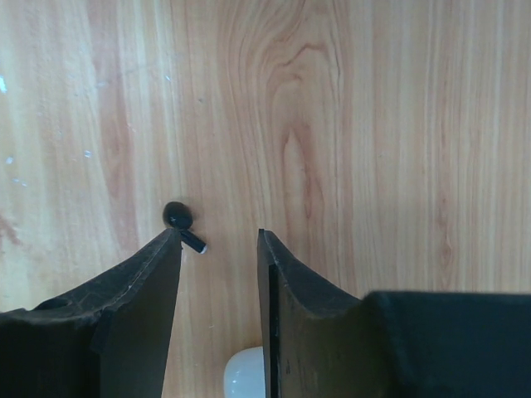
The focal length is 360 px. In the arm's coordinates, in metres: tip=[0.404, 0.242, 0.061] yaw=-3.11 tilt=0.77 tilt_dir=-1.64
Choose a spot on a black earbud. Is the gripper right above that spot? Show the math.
Black earbud: at (177, 217)
Going straight down, the gripper lands at: (211, 222)
Gap right in the picture: about -0.018 m
Gap up in the picture: about 0.004 m
Picture right, in the arm's axes = (cos(yaw), sin(yaw)) = (cos(-3.11), sin(-3.11)) = (-1.000, -0.032)
Picture up, in the arm's axes = (-sin(yaw), cos(yaw)) = (0.032, -1.000)
Move = gap right * picture right + gap up * picture up = -0.018 * (-1.000, -0.032) + 0.004 * (0.032, -1.000) = (0.018, -0.003) m
Target = tip + move = (0.404, 0.242) + (0.018, -0.003) = (0.422, 0.239) m
Distance to move = sqrt(0.018^2 + (-0.003)^2) = 0.018 m
Lined up (within 0.02 m)? 0.018 < 0.02, so yes
